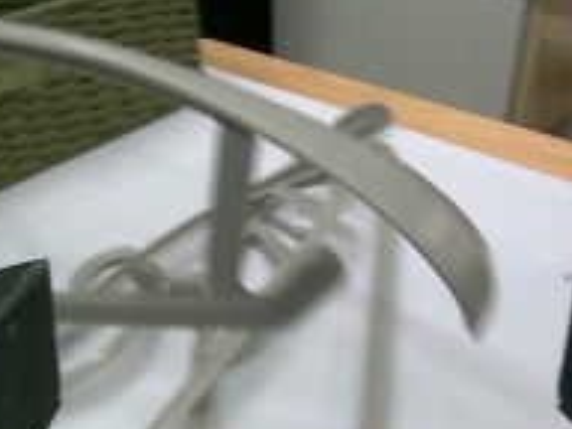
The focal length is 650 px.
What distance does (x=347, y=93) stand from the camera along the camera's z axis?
24.68 inches

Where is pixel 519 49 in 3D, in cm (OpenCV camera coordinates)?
(52.1, -36.8, 150.0)

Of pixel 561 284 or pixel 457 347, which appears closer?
pixel 457 347

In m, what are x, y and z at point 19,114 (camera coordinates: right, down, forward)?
(-0.198, -0.074, 0.474)

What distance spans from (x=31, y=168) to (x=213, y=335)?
0.793 ft

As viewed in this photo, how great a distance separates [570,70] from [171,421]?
1679 millimetres

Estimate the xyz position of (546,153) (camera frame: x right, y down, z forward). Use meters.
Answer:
(0.205, -0.047, 0.525)

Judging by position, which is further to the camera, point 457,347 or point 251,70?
point 251,70

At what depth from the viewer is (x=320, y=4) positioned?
5.670 feet

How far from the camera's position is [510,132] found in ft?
1.828

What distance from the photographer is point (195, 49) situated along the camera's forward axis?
573mm

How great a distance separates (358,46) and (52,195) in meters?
1.364

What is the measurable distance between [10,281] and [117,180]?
1.352 ft

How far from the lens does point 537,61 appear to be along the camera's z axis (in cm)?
151.7

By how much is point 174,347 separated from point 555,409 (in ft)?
0.621

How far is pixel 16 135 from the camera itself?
1.562 feet

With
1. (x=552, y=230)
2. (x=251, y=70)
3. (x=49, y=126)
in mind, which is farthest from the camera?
(x=251, y=70)

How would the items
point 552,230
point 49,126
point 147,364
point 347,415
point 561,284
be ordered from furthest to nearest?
1. point 49,126
2. point 552,230
3. point 561,284
4. point 147,364
5. point 347,415

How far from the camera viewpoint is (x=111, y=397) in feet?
1.028

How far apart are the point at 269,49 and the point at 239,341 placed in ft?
4.670

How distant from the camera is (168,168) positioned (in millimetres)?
500

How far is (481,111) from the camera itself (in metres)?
1.613

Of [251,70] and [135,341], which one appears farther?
[251,70]
